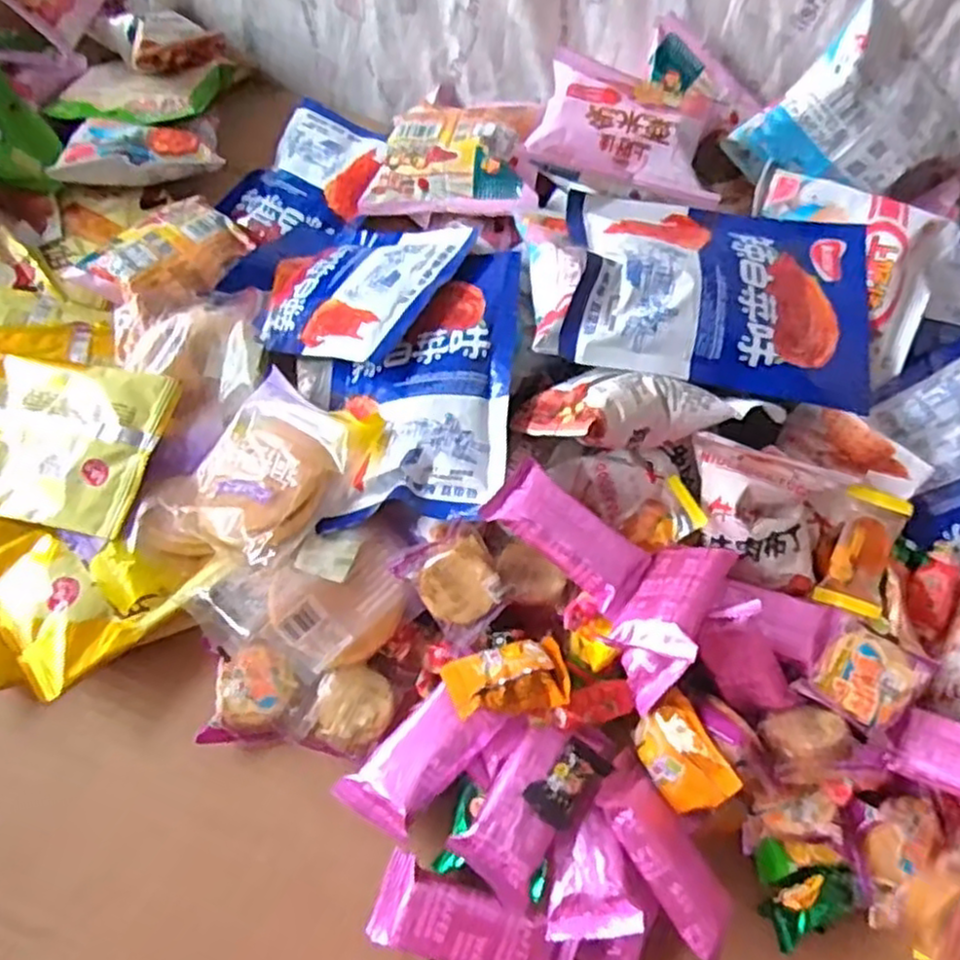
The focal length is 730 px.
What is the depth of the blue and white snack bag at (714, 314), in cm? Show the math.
Endpoints: (572, 296), (871, 333)
Real size ≈ 16.9 cm
Size in pixels = √((871 - 572)² + (333 - 296)²) = 301 px
Depth = focal length × real size / size in pixels = 730 × 16.9 / 301 = 41.0 cm
